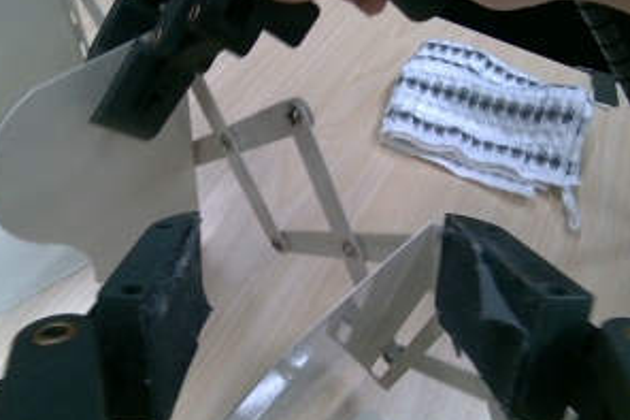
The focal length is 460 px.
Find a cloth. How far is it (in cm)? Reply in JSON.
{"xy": [494, 124], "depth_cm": 37.0}
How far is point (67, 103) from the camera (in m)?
0.173
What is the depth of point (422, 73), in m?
0.376
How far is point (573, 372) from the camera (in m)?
0.074
